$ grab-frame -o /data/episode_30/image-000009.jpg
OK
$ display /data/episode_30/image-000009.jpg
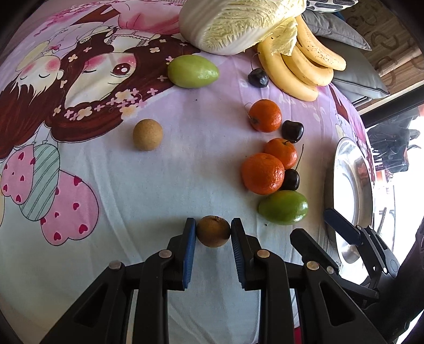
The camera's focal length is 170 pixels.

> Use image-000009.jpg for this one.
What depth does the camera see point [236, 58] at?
The camera depth at point [236, 58] is 15.1 centimeters.
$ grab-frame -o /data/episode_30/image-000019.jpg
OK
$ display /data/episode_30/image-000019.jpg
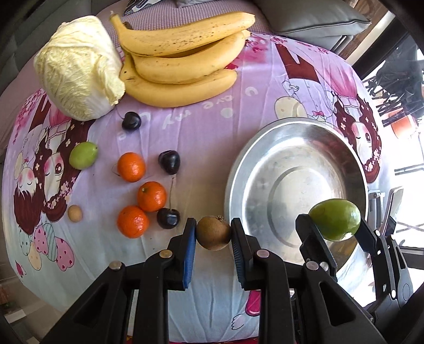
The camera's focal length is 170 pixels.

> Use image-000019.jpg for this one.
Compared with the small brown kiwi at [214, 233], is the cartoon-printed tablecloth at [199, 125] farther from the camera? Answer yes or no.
Yes.
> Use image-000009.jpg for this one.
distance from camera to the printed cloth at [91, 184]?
The distance between the lens and the printed cloth at [91, 184] is 8.1 centimeters.
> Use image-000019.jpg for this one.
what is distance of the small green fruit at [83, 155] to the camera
From the lens, the small green fruit at [83, 155] is about 17.4 centimeters away.
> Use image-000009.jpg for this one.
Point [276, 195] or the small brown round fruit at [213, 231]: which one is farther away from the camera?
Looking at point [276, 195] and the small brown round fruit at [213, 231], the one further back is point [276, 195].
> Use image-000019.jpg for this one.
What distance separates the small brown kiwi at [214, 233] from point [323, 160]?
A string stretched from the small brown kiwi at [214, 233] to point [323, 160] would measure 20.3 centimeters.
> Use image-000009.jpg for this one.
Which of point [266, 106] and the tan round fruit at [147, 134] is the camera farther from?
Of point [266, 106] and the tan round fruit at [147, 134], the camera is farther from point [266, 106].
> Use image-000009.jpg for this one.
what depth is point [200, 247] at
Along the camera's viewing axis, point [200, 247] is 9.7 centimeters out.
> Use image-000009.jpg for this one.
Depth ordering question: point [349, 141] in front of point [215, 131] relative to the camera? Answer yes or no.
No.
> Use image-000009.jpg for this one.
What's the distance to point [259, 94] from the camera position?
From where the picture was taken, point [259, 94] is about 14.8 centimeters away.
